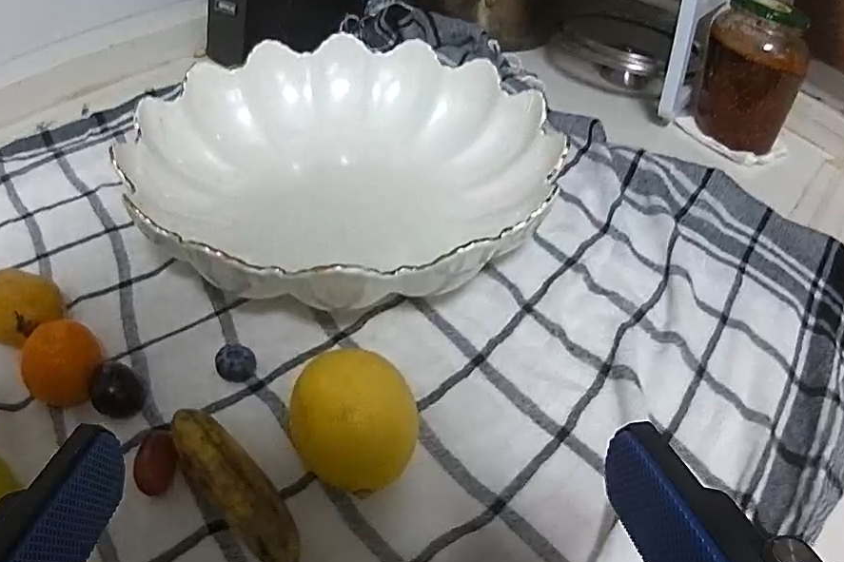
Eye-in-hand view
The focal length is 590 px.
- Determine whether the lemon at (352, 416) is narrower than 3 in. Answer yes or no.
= yes
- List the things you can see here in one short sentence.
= I can see a white bowl, a lemon, a small orange fruit, a blueberry, grapes, a browning banana, a jar, a checked cloth and two blue gripper fingers.
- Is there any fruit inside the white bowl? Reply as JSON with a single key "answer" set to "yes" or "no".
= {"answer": "no"}
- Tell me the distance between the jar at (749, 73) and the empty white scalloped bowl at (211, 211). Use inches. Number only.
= 18.2
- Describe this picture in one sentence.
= A gripper reaches over a checked cloth where several pieces of fruit lie in front of a white scalloped dish.
